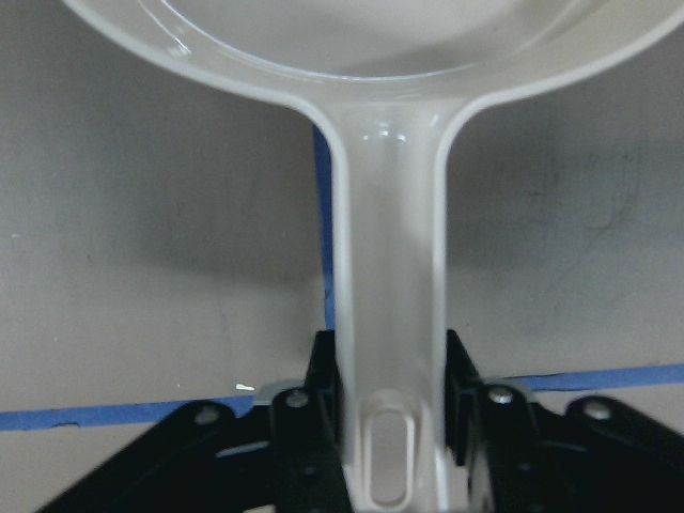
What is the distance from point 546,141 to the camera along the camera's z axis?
20.8 centimetres

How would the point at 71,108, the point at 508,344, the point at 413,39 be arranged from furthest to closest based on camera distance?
the point at 508,344 → the point at 71,108 → the point at 413,39

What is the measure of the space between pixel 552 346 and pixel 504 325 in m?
0.025

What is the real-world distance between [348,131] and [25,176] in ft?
0.473

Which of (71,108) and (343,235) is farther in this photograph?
(71,108)

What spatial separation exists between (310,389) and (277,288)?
105mm

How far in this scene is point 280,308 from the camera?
0.705ft

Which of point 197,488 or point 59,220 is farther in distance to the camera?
point 59,220

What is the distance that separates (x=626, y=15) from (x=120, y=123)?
18.7cm

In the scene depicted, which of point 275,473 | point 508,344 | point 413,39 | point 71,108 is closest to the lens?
point 275,473

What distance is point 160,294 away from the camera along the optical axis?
21.2cm

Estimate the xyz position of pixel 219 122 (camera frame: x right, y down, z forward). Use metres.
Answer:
(-0.051, -0.054, 0.200)

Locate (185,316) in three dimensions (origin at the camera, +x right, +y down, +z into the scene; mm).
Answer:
(-70, 27, 214)

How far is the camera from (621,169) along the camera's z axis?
0.212 metres

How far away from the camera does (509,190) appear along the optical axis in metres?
0.211

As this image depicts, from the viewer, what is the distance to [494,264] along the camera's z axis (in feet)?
0.709

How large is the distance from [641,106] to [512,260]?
84 millimetres

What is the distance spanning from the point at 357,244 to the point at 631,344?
15.8 centimetres

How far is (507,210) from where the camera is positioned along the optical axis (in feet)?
0.696

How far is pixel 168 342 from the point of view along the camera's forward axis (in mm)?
215

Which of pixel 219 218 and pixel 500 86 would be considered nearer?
pixel 500 86

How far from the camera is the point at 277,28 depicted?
6.60 inches

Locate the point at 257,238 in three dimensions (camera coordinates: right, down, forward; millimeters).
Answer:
(-38, -7, 210)
